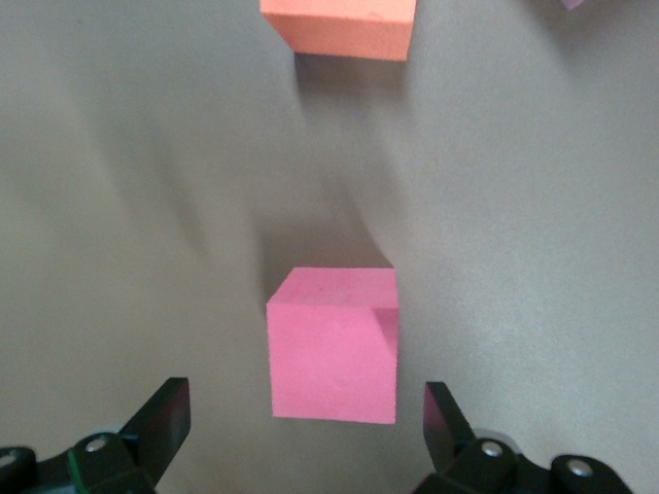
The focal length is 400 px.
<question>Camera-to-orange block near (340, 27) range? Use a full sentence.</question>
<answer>The image puts the orange block near (340, 27) at a depth of 16.1 centimeters.</answer>
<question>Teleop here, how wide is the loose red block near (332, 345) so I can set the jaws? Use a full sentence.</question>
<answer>Edge to edge, the loose red block near (332, 345) spans 5.9 centimeters.</answer>
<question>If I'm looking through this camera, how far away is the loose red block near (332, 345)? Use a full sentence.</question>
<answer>The z-distance from the camera to the loose red block near (332, 345) is 18.1 centimeters.</answer>
